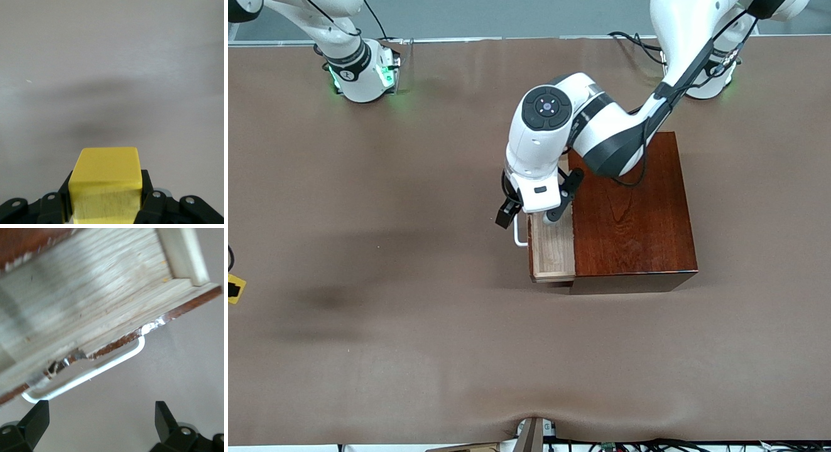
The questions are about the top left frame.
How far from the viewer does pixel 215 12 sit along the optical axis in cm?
32.8

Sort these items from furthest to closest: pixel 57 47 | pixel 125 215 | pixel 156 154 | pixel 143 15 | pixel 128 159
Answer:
1. pixel 156 154
2. pixel 57 47
3. pixel 143 15
4. pixel 128 159
5. pixel 125 215

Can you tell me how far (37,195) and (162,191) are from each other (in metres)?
0.41

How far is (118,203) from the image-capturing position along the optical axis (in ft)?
0.40

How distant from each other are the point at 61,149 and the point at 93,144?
0.07m

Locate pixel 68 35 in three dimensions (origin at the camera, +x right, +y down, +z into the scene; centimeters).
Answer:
(-8.6, -15.1, 35.9)

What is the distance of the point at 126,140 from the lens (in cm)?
38.9

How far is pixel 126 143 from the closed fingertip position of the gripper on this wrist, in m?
0.23

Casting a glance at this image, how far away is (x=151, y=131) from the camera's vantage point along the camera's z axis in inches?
15.00

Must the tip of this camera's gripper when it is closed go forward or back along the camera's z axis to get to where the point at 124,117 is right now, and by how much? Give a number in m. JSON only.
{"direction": "forward", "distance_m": 0.216}

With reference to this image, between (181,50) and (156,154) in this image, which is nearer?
(181,50)

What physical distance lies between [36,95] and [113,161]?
30.1 centimetres

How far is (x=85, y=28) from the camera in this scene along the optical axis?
0.35m

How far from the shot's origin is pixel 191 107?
0.36 meters

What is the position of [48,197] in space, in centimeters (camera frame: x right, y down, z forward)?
(-4.0, 5.3, 11.4)

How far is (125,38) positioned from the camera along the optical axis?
1.151ft

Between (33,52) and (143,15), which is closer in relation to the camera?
(143,15)

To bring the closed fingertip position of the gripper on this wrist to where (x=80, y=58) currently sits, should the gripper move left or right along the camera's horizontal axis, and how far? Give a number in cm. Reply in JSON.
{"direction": "left", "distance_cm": 5.9}

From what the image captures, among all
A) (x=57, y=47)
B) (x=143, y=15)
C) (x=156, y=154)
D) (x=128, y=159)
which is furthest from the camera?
(x=156, y=154)

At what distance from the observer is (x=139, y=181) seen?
0.396 ft

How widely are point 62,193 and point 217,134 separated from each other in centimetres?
35.7

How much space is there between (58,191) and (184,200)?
80 mm

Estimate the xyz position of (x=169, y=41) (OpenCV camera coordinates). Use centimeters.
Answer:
(11.1, -13.6, 34.4)

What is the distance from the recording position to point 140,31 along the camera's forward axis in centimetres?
34.6

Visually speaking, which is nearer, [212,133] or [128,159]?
[128,159]

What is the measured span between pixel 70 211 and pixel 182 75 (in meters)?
0.32

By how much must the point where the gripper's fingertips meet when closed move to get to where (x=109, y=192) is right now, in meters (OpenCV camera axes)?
(0.001, -0.007, -0.044)
